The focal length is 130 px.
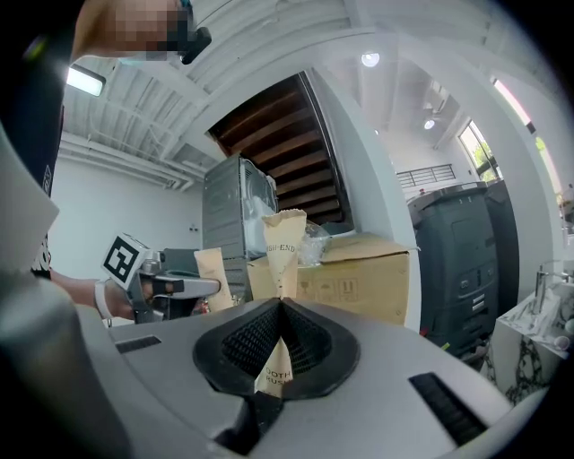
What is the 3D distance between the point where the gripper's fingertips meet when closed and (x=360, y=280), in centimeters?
29.3

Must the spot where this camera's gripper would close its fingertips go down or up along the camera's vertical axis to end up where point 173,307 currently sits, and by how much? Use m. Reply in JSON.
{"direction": "down", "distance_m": 0.080}

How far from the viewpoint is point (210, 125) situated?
1.210 metres

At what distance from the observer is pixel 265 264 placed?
0.491 m

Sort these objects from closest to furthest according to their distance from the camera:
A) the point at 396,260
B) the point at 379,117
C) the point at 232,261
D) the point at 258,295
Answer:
1. the point at 396,260
2. the point at 258,295
3. the point at 232,261
4. the point at 379,117

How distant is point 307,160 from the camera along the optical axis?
165.8 centimetres

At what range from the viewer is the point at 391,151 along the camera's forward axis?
3.038m

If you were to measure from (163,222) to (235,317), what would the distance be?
103.56 inches

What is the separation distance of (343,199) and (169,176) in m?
2.810

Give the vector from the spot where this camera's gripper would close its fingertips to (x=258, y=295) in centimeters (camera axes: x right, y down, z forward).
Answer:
(-9.6, 19.4, 36.2)

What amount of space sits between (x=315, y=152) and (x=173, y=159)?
207.1 cm

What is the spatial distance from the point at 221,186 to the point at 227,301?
1.016 metres

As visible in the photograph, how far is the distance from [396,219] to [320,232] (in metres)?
0.334

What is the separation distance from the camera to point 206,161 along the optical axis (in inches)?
74.17

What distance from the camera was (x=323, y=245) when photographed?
0.521m

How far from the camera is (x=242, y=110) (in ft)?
4.245

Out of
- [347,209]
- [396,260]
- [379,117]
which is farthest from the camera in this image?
[379,117]

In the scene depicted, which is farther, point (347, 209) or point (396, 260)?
point (347, 209)

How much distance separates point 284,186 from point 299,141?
2.275 ft

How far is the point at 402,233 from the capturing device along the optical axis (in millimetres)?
458

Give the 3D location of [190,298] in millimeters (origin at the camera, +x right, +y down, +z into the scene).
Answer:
(-163, 119, 188)

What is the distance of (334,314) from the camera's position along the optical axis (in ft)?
0.257

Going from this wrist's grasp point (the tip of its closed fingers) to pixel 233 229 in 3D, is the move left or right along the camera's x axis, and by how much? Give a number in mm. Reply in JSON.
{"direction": "left", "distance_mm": 358}

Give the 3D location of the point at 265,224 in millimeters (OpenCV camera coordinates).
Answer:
(-20, -4, 128)

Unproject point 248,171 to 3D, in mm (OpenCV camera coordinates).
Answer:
(-304, -467, 1031)

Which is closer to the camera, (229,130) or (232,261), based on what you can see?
(232,261)

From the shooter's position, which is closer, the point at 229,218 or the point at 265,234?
the point at 265,234
